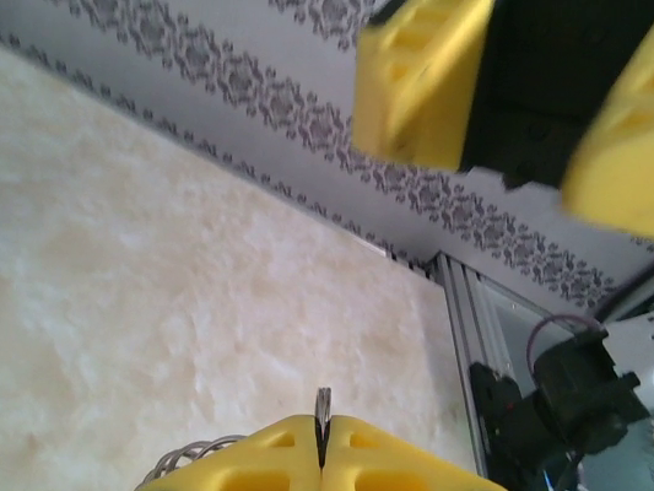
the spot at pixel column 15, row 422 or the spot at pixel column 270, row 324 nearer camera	The spot at pixel column 15, row 422.
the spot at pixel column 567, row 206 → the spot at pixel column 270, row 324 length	37 centimeters.
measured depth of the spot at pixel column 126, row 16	58 centimeters.
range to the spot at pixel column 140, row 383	33 centimeters.
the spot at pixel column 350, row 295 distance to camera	54 centimeters.
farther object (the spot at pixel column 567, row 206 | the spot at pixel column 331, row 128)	The spot at pixel column 331, row 128.
